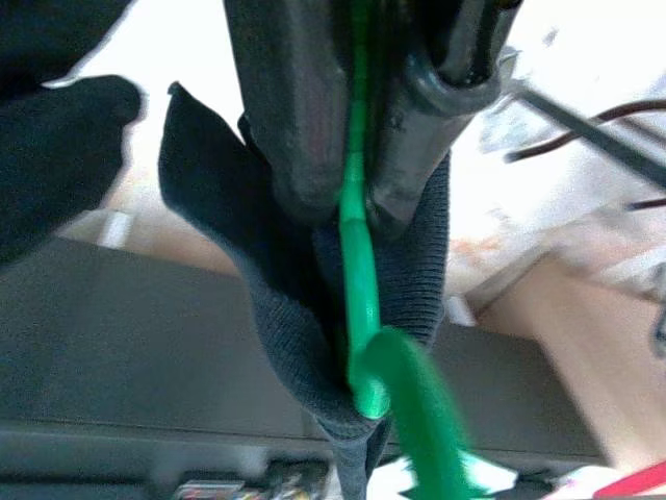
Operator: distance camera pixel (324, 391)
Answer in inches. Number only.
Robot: 3.4
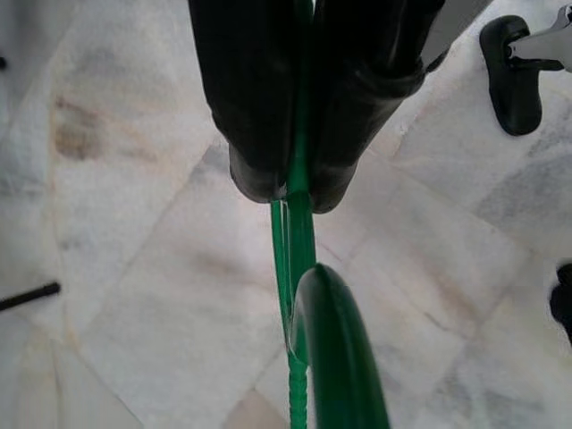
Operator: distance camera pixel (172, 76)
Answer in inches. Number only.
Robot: 24.7
